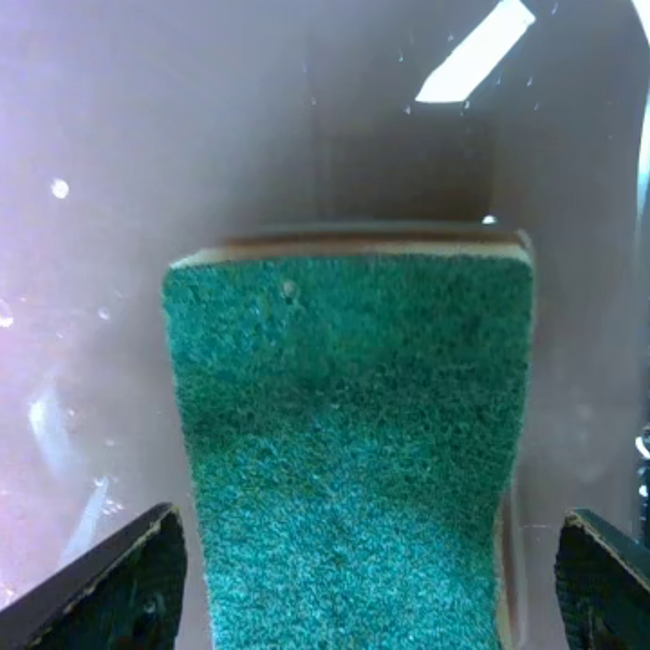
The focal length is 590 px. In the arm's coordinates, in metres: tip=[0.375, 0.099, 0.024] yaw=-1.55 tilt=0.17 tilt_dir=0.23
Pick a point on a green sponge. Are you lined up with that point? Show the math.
Green sponge: pixel (351, 354)
Where the gripper would land: (367, 537)
Error right in the picture: about -0.002 m
Error up in the picture: about 0.032 m
Picture right, in the arm's axes = (cos(yaw), sin(yaw)) = (cos(-1.55), sin(-1.55)) = (0.021, -1.000)
Picture up, in the arm's axes = (-sin(yaw), cos(yaw)) = (1.000, 0.021)
Move = error right * picture right + error up * picture up = -0.002 * (0.021, -1.000) + 0.032 * (1.000, 0.021) = (0.032, 0.003) m
Goal = tip + move = (0.375, 0.099) + (0.032, 0.003) = (0.407, 0.102) m
Distance to move = sqrt(0.032^2 + 0.003^2) = 0.032 m
Lined up (within 0.02 m)? 0.032 >= 0.02, so no
